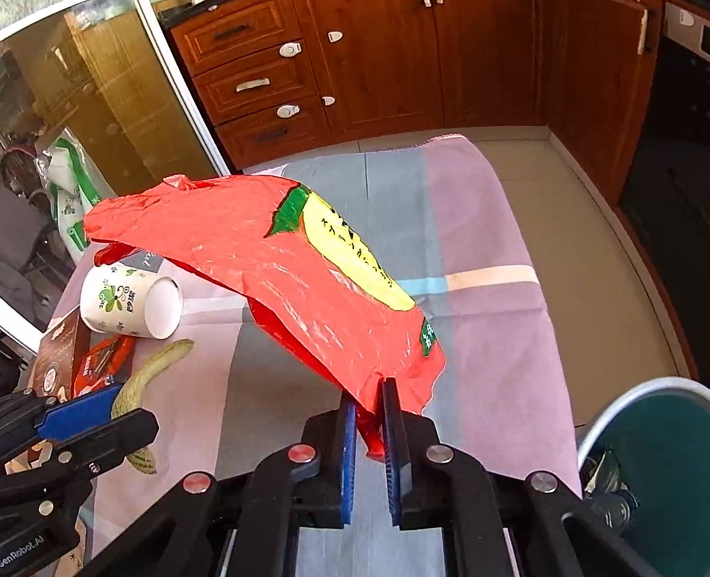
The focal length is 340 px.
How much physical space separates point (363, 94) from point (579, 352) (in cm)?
100.1

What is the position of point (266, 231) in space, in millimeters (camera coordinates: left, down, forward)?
(27, -18, 101)

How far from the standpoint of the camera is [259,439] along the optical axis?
194 mm

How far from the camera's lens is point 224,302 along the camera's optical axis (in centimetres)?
27.0

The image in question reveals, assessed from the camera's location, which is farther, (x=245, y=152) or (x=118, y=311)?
(x=245, y=152)

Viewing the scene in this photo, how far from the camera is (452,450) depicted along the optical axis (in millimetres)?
76

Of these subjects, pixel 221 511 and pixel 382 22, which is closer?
pixel 221 511

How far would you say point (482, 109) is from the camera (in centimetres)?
101.7

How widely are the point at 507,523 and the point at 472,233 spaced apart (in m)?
0.230

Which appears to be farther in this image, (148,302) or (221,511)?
(148,302)

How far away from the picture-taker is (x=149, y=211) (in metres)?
0.101

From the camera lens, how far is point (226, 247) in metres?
0.092

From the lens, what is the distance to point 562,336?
66.5 centimetres

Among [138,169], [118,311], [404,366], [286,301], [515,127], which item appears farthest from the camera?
[515,127]

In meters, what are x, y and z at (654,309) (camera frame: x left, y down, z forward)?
(-0.776, 0.044, 0.619)

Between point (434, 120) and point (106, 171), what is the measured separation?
1084 mm

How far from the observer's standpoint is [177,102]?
91.5cm

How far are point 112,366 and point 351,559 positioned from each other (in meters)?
0.234

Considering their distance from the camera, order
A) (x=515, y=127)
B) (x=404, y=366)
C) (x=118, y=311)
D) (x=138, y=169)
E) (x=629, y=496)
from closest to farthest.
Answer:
(x=404, y=366) → (x=118, y=311) → (x=629, y=496) → (x=138, y=169) → (x=515, y=127)

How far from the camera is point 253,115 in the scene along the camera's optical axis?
1051 millimetres

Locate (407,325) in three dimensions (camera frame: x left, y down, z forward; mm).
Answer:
(-23, 16, 144)

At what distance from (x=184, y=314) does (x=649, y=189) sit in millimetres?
929

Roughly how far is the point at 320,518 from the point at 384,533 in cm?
11.9
